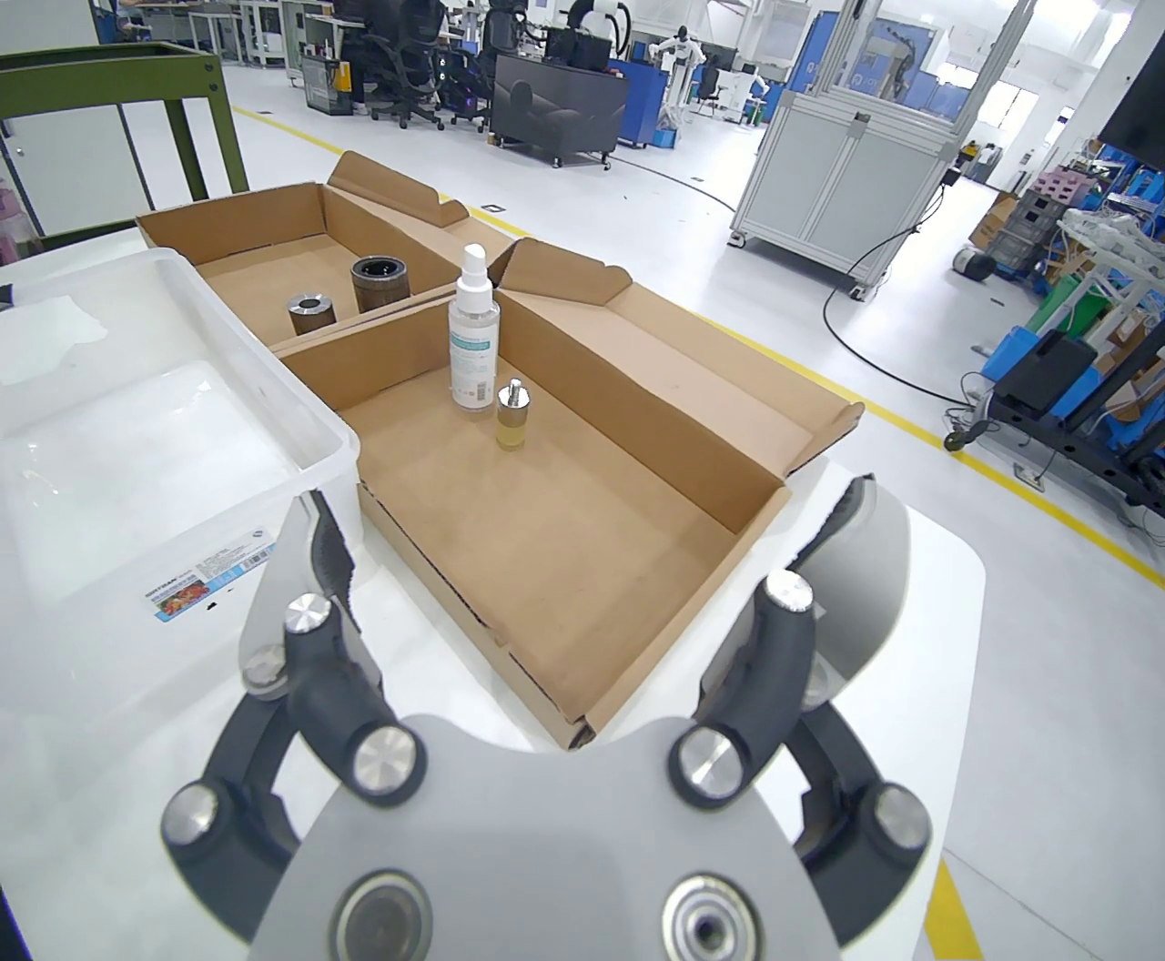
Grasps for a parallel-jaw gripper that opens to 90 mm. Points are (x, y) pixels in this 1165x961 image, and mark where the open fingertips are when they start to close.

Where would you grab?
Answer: [[485, 415], [539, 420]]

